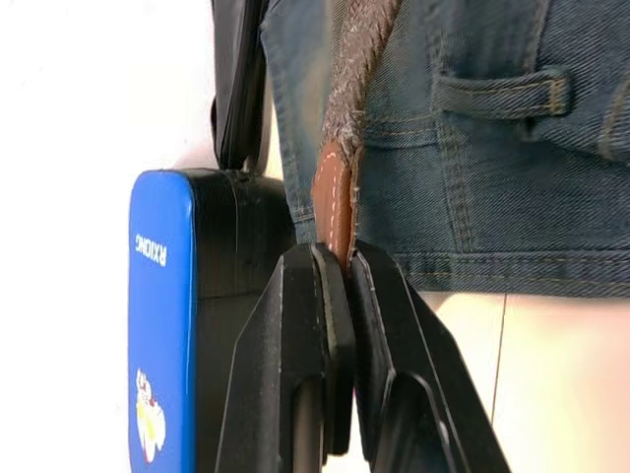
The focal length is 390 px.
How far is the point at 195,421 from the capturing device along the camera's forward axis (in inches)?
10.66

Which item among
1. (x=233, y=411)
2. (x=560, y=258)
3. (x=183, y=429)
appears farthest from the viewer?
(x=183, y=429)

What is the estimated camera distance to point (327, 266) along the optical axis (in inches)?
3.04

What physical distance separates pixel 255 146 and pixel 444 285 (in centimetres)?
21.2

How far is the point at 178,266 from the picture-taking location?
0.266 meters

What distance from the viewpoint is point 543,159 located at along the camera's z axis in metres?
0.142

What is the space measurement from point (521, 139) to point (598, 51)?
3.5cm

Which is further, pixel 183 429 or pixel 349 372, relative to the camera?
pixel 183 429

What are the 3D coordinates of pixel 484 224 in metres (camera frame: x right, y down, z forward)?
(0.071, -0.004, 0.162)

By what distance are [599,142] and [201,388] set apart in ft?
0.863

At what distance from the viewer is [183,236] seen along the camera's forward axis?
25.7cm

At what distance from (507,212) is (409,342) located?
0.377ft

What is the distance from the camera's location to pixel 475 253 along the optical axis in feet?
0.548

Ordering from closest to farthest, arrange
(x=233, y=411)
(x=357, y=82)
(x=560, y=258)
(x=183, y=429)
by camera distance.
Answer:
(x=233, y=411) < (x=357, y=82) < (x=560, y=258) < (x=183, y=429)

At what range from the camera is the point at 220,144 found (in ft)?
1.078

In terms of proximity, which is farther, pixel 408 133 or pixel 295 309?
pixel 408 133

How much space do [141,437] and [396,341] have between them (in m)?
0.381

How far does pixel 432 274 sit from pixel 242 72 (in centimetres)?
21.7

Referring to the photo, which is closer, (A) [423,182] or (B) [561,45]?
(B) [561,45]

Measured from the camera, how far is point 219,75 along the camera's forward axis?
0.327m

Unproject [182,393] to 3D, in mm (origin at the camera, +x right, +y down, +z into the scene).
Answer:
(-91, 111, 267)

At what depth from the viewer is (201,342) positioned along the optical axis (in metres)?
0.265

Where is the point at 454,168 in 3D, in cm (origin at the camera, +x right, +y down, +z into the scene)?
(6.0, -2.8, 16.7)
